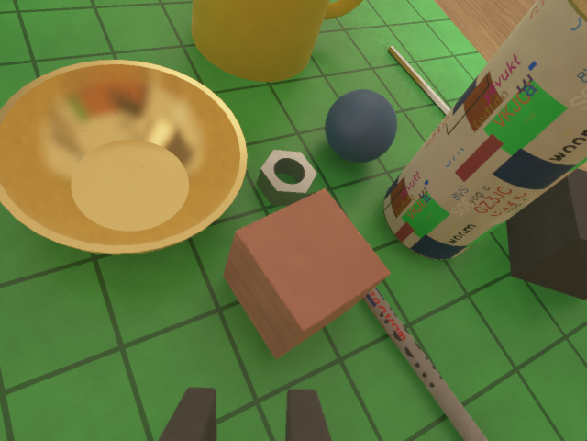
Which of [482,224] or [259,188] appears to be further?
[259,188]

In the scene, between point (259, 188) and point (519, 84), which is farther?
point (259, 188)

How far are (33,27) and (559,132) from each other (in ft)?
0.873

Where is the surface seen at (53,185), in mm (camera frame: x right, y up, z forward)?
(-105, 15, 183)

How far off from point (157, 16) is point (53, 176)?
138 mm

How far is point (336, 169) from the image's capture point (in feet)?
0.788

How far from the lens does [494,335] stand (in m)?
0.212

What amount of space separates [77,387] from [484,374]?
0.582 feet

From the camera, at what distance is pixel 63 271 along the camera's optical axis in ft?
0.572

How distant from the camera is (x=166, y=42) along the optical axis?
256mm

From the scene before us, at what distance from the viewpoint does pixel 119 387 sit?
159mm

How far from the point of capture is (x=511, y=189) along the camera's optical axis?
0.166 metres

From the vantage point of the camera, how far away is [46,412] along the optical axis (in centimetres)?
14.9

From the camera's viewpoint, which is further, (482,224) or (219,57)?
(219,57)

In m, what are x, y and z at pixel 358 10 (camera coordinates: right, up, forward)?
(0.051, 0.164, 0.328)

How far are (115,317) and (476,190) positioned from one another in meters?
0.157

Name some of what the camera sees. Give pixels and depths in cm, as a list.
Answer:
- pen (424, 367): 18.5 cm
- bowl (118, 156): 20.4 cm
- ball (360, 126): 21.4 cm
- cube (301, 270): 15.3 cm
- nut (291, 168): 22.4 cm
- can (499, 138): 15.3 cm

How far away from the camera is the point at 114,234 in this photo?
7.11 inches
